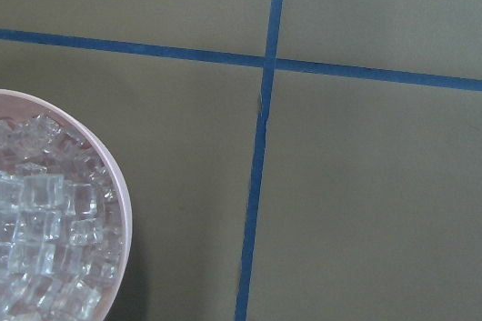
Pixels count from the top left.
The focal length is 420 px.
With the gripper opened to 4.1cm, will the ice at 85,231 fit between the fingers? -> Yes
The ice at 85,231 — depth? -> 32.6cm
